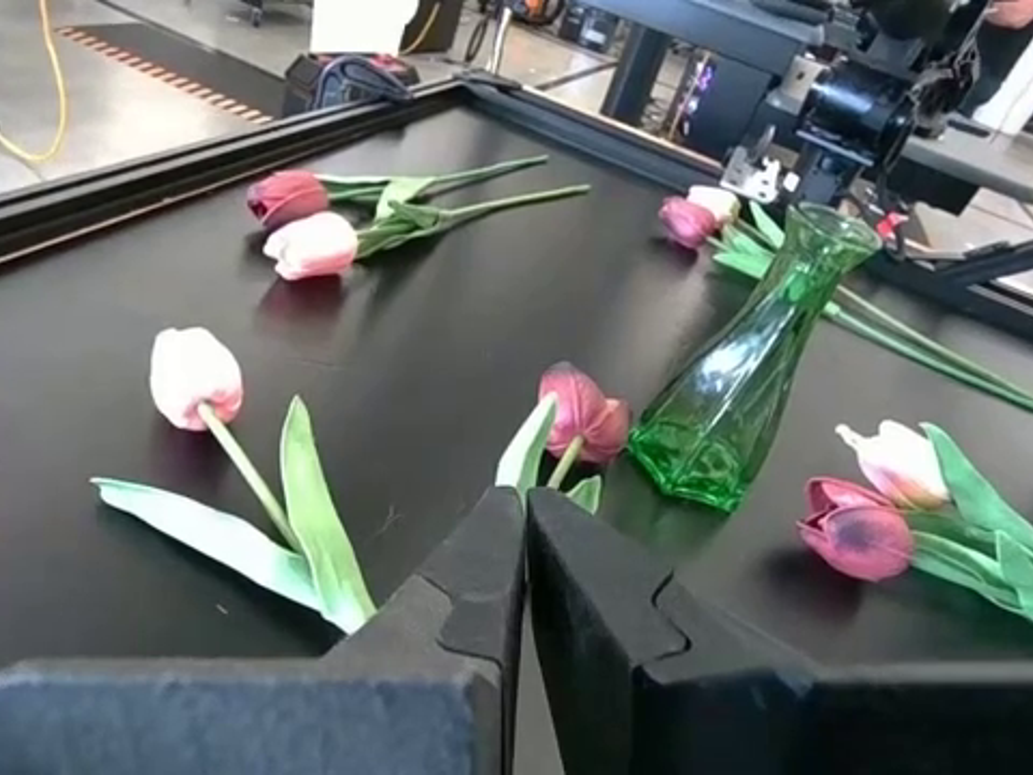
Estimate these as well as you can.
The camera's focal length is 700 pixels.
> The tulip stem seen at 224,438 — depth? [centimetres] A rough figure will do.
About 25 centimeters.
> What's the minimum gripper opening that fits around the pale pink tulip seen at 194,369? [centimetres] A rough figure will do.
About 3 centimeters.
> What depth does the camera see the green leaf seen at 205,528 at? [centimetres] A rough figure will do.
About 22 centimeters.
